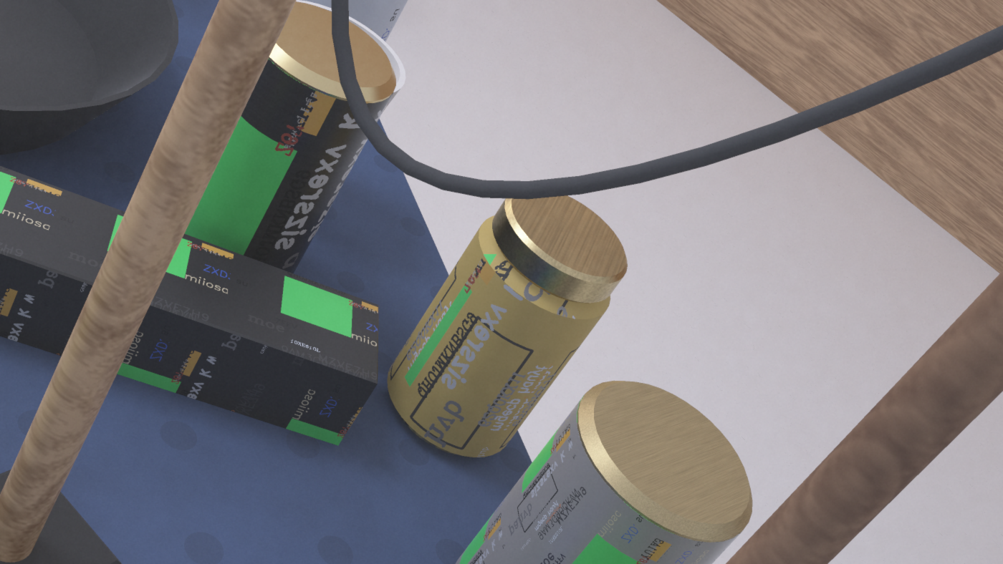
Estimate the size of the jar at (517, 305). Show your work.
Actual size ≈ 12.4 cm
Edges: (427, 442), (585, 205)
Size in pixels = √((585 - 427)² + (442 - 205)²) = 285 px
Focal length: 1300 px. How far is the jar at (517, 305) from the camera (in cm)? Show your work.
Distance = focal length · actual size / size in pixels = 1300 · 12.4 / 285 = 56.6 cm
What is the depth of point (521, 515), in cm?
47.6
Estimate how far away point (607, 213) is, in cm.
223.4
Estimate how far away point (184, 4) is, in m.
0.759
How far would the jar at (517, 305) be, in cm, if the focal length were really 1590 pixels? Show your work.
Distance = focal length · actual size / size in pixels = 1590 · 12.4 / 285 = 69.2 cm
